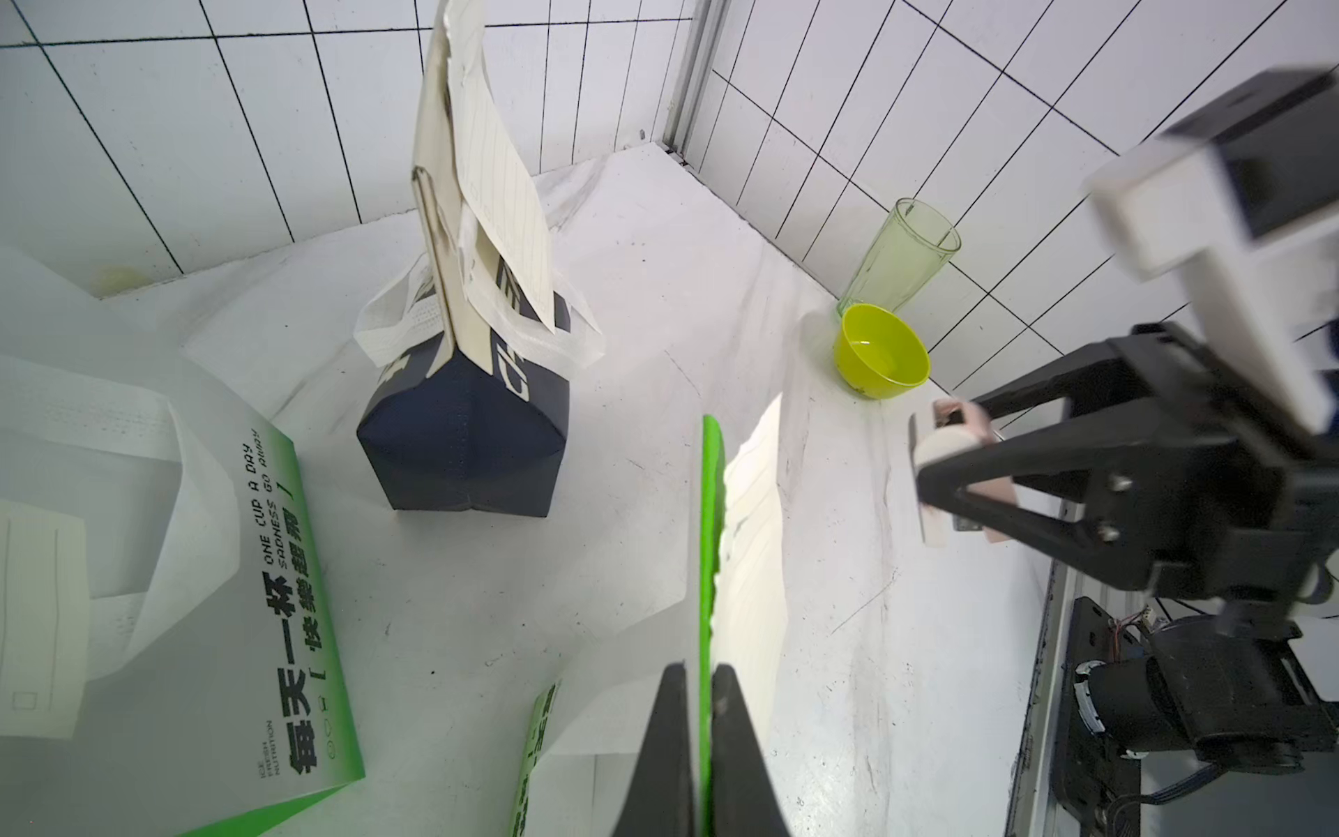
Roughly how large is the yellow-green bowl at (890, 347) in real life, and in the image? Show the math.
Actual size ≈ 10.9 cm
Opposite edges: (841, 318), (911, 388)
Apparent size = sqrt((911 - 841)^2 + (388 - 318)^2) = 99 px
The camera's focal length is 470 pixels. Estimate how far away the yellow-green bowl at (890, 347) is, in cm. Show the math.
Depth = focal length * actual size / apparent size = 470 * 10.9 / 99 = 51.7 cm
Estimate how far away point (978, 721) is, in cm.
37.7
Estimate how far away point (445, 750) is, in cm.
25.7
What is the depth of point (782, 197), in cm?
68.5
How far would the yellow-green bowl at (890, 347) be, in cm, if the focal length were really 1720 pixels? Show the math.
Depth = focal length * actual size / apparent size = 1720 * 10.9 / 99 = 189.4 cm
